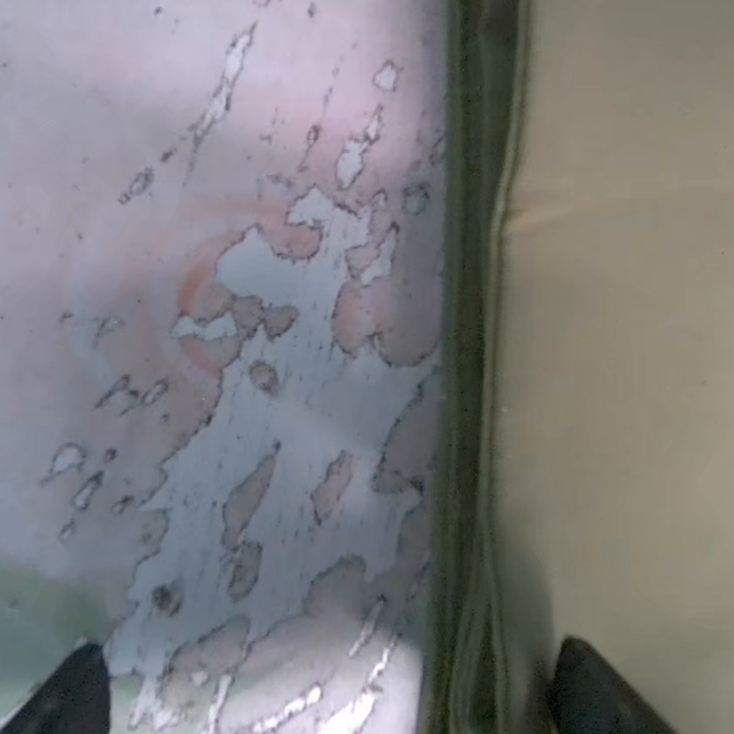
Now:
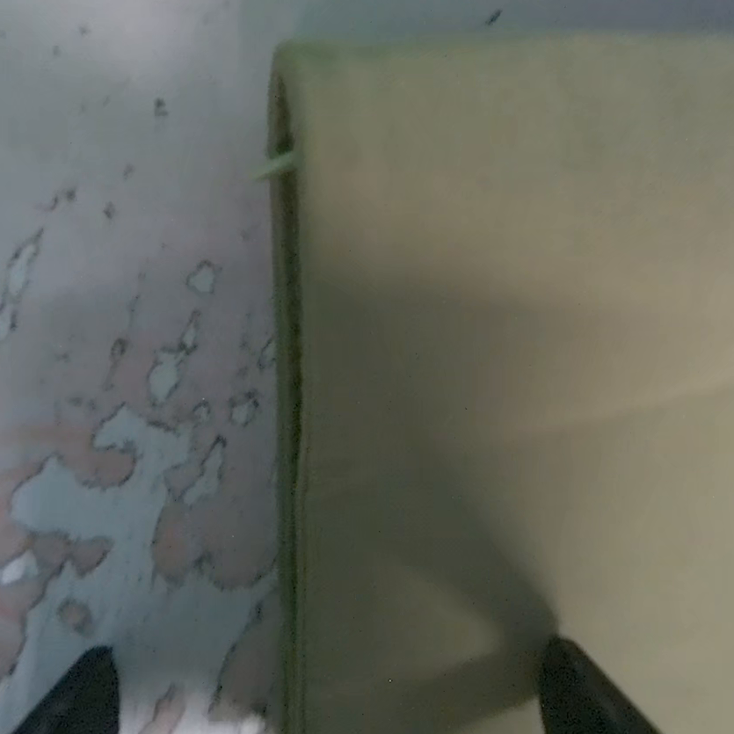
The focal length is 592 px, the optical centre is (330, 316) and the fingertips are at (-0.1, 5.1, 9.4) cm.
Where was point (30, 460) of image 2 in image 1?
[234, 229]
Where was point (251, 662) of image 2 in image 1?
[412, 438]
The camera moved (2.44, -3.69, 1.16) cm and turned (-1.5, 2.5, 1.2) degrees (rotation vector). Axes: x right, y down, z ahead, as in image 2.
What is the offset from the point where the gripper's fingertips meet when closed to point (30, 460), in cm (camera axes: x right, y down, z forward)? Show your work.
Match in image 1: (234, 229)
Lens distortion: small
Without the rotation = (234, 229) rotated by (1.5, -2.5, -1.2) degrees = (205, 215)
Parallax in y = 215 - 460 = -245 px
Pixels from centre = 215 - 316 = -101 px
Depth = (focal length * move down - pixels from centre * move ahead) / parallax = (592 * (-3.69) - (-101) * 1.16) / (-245) = (-2184.48 - (-117.16)) / (-245) = -2067.32 / (-245) = 8.4 cm
Right of the camera ≈ -4.3 cm
Down from the camera ≈ 1.9 cm
Offset = (right, down, depth) - fingertips = (-4.3, 1.9, 8.4) - (-0.1, 5.1, 9.4) = (-4.2, -3.2, -1.0) cm
Is that point where the fingertips would close? no
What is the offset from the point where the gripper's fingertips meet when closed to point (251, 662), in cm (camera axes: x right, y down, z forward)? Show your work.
Match in image 1: (412, 438)
Lens distortion: small
Without the rotation = (412, 438) rotated by (1.5, -2.5, -1.2) degrees = (388, 420)
Parallax in y = 420 - 662 = -242 px
Pixels from centre = 420 - 316 = 104 px
Depth = (focal length * move down - pixels from centre * move ahead) / parallax = (592 * (-3.69) - 104 * 1.16) / (-242) = (-2184.48 - 120.64) / (-242) = -2305.12 / (-242) = 9.5 cm
Right of the camera ≈ -1.3 cm
Down from the camera ≈ 5.1 cm
Offset = (right, down, depth) - fingertips = (-1.3, 5.1, 9.5) - (-0.1, 5.1, 9.4) = (-1.2, 0.0, 0.1) cm
Is that point where the fingertips would close? yes
